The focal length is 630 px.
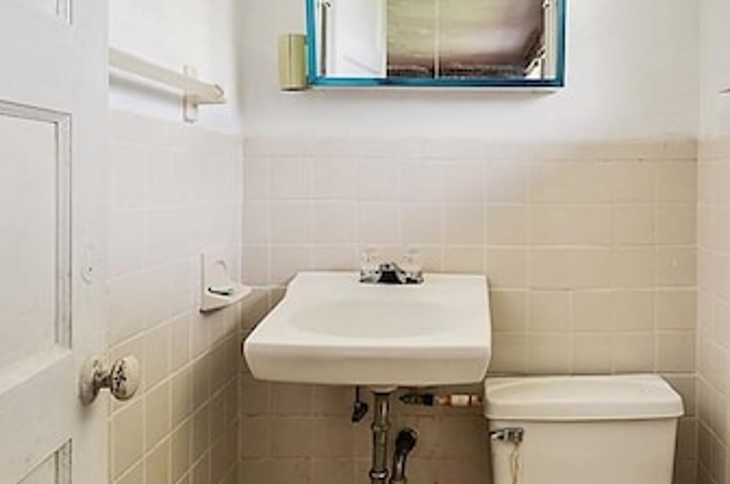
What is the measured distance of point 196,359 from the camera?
151cm

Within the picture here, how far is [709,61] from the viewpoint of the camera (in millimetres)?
1506

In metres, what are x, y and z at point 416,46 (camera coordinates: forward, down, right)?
(1.65, -0.52, 0.14)

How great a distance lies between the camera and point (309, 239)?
1.75m

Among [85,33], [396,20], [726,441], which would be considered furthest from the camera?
[396,20]

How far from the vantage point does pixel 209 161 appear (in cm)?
154

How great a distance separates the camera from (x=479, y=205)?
1.67 m

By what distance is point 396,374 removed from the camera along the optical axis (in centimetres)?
130

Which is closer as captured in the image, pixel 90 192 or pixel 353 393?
pixel 90 192

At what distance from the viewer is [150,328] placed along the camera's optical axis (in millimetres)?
1281

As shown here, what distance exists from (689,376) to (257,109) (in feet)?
4.51

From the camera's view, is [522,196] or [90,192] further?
[522,196]

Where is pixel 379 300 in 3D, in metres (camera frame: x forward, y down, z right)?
(1.59, 0.14, 0.05)

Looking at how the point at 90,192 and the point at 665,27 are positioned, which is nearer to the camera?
the point at 90,192

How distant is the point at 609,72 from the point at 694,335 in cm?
75

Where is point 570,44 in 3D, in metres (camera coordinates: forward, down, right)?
(1.62, -0.54, 0.56)

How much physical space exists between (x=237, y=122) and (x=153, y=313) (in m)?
0.64

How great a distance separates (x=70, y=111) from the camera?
2.62 feet

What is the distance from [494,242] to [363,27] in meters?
0.67

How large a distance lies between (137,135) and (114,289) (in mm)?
283

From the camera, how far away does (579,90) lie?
1.62 metres

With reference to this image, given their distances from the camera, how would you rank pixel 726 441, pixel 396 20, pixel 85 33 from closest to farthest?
pixel 85 33 → pixel 726 441 → pixel 396 20

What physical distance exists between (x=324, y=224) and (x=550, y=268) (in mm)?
621
